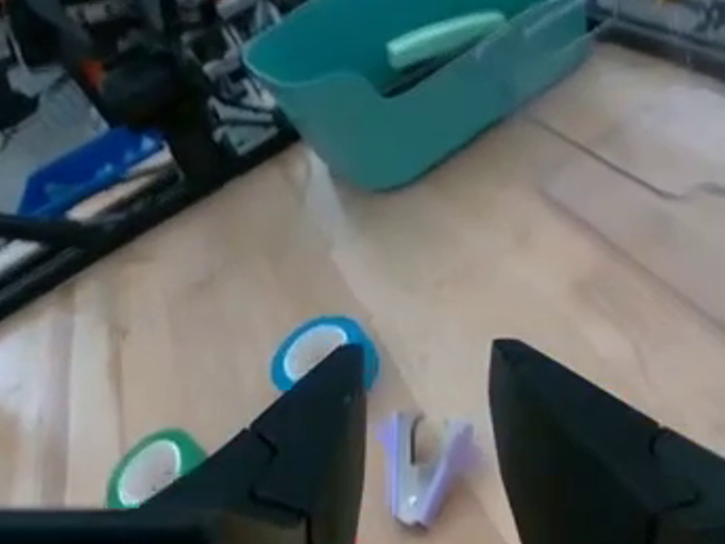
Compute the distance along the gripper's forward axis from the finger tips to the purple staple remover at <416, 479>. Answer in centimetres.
17.6
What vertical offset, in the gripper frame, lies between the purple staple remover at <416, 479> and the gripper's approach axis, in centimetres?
16.4 down
